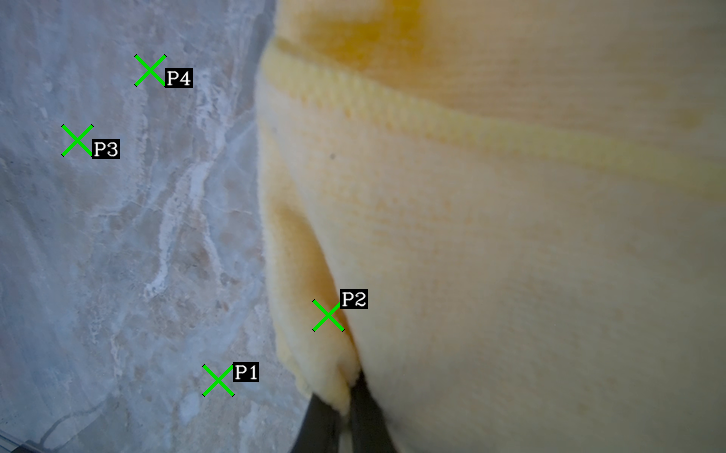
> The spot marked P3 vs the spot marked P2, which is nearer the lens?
the spot marked P2
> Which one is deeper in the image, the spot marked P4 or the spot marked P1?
the spot marked P1
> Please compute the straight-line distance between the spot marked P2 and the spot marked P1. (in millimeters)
106 mm
